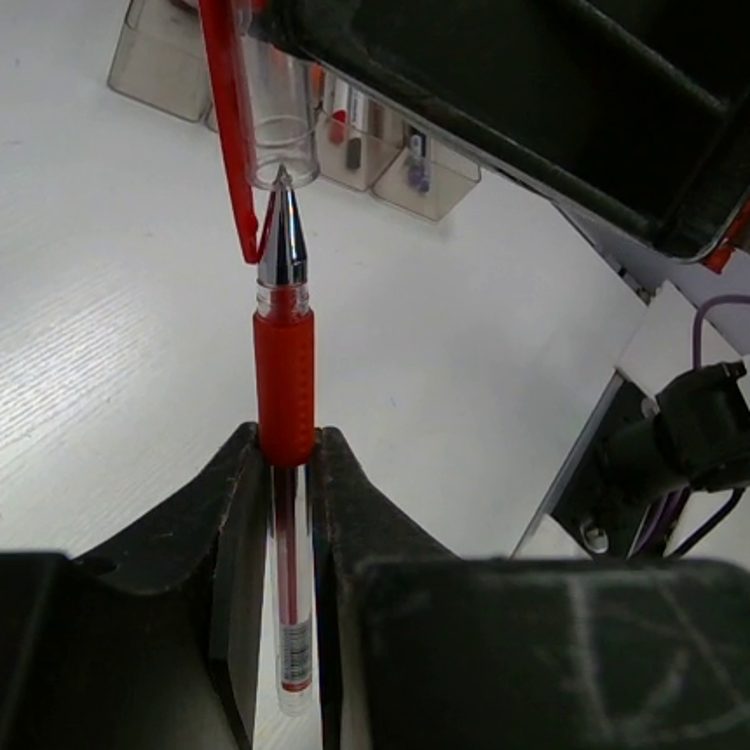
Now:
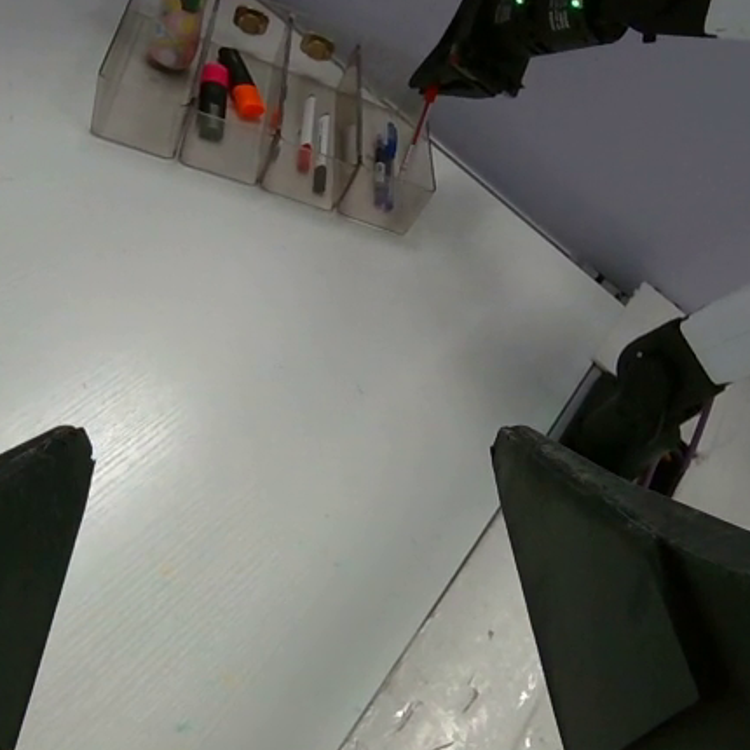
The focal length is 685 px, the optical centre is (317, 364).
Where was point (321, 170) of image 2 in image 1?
[356, 143]
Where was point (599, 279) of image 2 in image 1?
[621, 273]
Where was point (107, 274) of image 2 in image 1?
[127, 262]
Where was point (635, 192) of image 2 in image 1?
hidden
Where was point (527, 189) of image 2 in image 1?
hidden
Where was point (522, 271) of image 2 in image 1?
[551, 265]
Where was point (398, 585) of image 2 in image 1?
hidden
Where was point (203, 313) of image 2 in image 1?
[230, 310]
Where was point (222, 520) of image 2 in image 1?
hidden
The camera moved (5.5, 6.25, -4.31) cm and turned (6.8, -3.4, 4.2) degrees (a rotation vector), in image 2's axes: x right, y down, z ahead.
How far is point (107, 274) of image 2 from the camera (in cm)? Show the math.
Match in image 1: (127, 262)
Lens distortion: small
With the camera's turn undone = (127, 262) rotated by (-6.8, 3.4, -4.2) degrees = (168, 357)
Disparity in y = 357 - 274 = 83 px
Pixels from centre = 357 - 364 = -7 px
Depth = (focal length * move down - pixels from centre * move ahead) / disparity = (685 * 6.25 - (-7) * (-4.31)) / 83 = (4281.25 - 30.17) / 83 = 4251.08 / 83 = 51.2 cm
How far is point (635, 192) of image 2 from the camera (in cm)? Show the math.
Match in image 1: hidden, so can't triangulate
Depth by eye: about 75.5 cm
